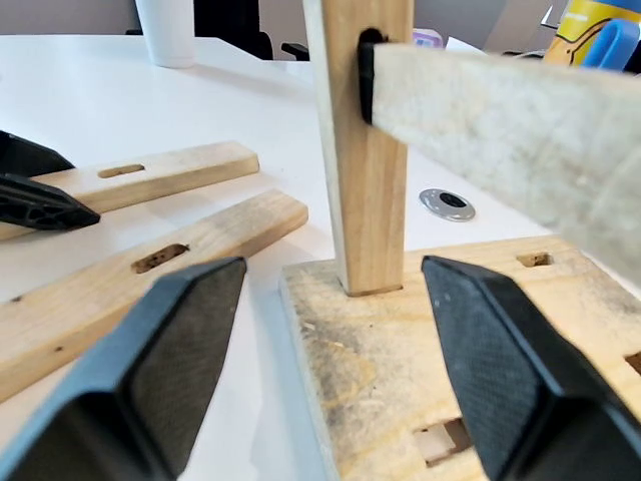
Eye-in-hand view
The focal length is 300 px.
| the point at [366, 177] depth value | 5.4 inches. |
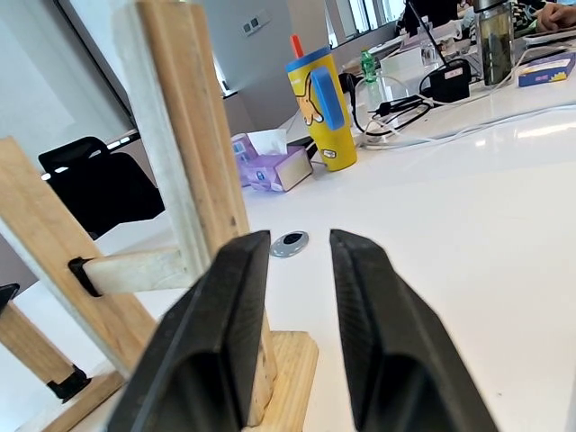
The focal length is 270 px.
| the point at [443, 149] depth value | 17.4 inches. |
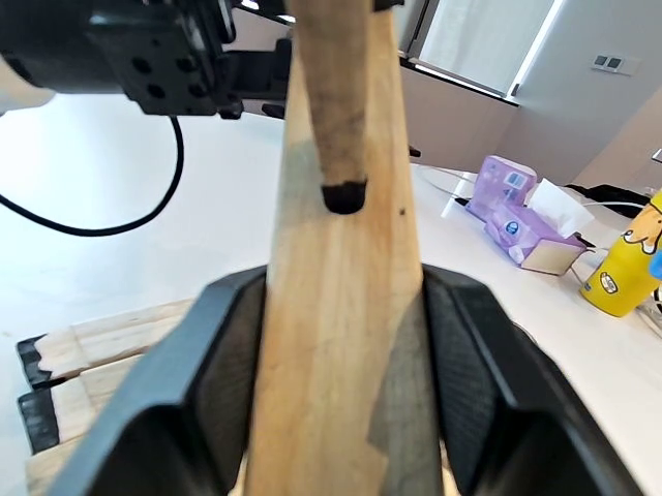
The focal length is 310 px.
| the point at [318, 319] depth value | 3.2 inches. |
